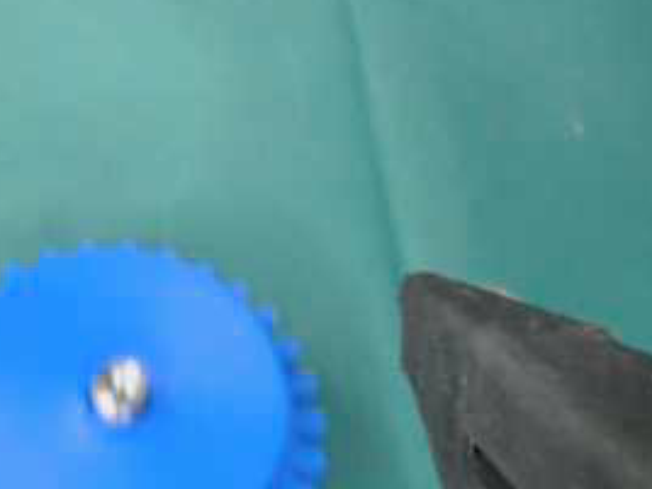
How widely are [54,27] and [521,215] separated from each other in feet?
0.45

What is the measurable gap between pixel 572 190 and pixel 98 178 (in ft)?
0.42

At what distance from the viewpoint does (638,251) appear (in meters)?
0.43

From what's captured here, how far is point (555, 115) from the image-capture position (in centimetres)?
44.6

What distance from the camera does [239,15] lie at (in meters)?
0.45

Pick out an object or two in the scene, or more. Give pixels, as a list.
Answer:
- shaft (120,392)

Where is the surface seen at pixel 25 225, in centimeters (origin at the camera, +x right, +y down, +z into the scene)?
(-7.7, -0.5, 39.9)

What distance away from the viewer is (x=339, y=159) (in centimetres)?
42.7

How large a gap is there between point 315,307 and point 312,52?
83 mm

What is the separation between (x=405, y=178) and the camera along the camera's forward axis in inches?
16.79

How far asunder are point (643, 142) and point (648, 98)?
0.59 inches

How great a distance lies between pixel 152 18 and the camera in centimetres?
44.3

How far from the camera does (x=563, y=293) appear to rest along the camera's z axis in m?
0.42

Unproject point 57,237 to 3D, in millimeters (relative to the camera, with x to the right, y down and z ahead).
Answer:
(-68, -2, 398)

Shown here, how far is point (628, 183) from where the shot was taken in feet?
1.44
